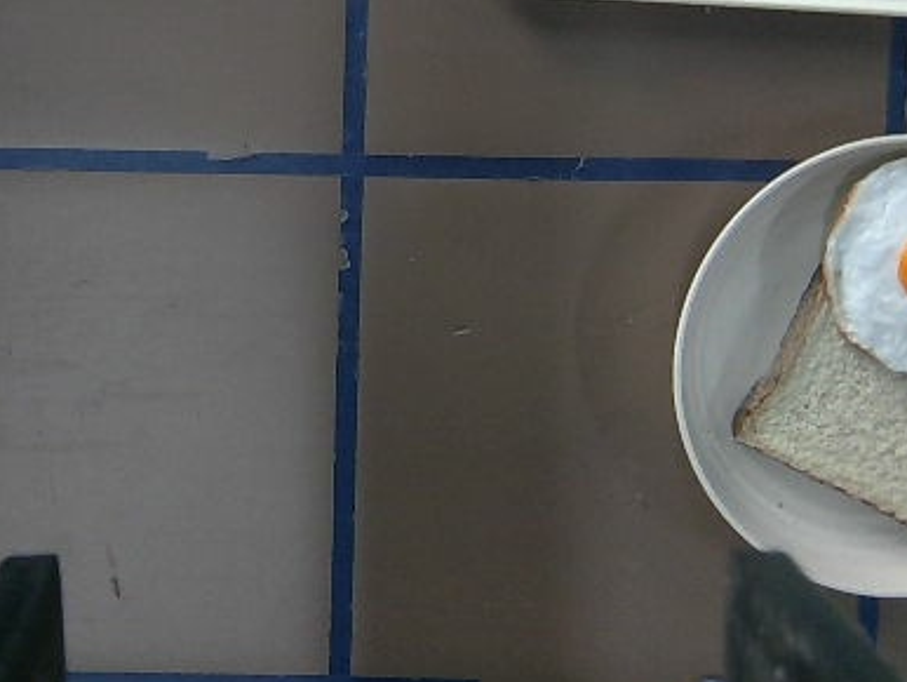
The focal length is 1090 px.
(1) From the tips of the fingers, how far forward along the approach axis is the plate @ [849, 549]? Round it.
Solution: About 12 in
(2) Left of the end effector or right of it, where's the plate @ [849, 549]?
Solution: Right
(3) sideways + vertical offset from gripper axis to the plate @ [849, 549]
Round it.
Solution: Right by 9 in, down by 5 in
